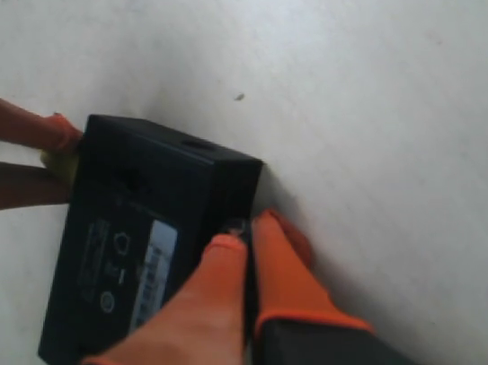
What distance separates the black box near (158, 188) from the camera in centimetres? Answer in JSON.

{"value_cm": 11.1}

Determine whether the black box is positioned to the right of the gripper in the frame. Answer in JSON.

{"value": false}

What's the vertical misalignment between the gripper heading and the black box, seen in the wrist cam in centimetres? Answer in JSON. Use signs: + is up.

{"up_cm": 2.0}

